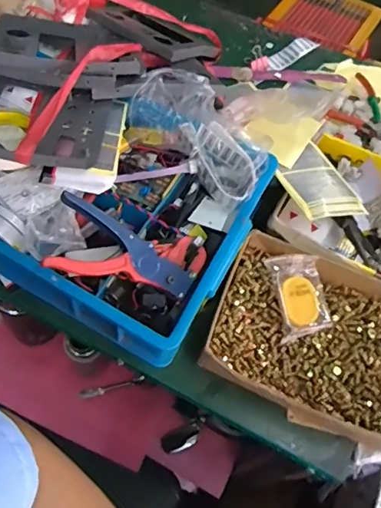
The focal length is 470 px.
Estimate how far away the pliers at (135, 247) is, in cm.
49.1
